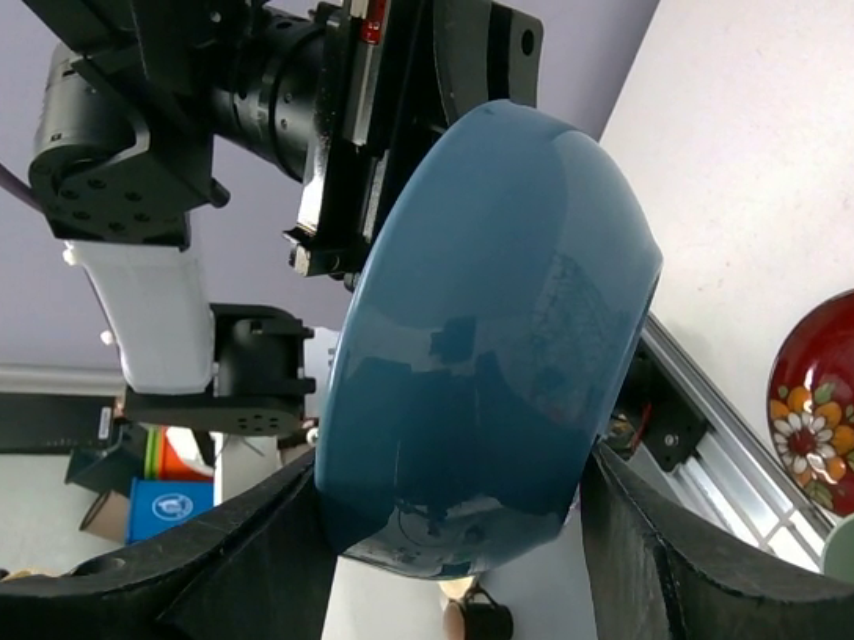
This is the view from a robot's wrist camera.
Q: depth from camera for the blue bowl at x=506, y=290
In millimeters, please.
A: 107mm or so.
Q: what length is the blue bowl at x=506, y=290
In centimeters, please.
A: close to 9.8cm
